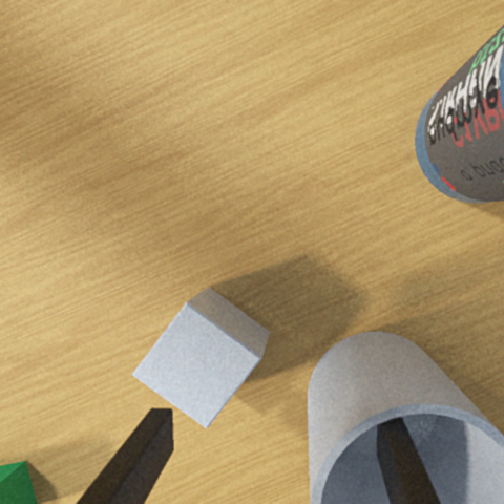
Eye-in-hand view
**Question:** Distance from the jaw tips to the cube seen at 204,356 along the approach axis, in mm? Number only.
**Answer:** 30

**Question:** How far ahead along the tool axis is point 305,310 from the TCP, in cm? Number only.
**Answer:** 7

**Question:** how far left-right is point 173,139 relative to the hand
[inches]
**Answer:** 2 left

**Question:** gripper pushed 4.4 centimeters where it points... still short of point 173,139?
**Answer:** Yes

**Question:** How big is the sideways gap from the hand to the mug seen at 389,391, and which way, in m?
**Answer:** 0.04 right

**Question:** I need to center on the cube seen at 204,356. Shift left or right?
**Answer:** left

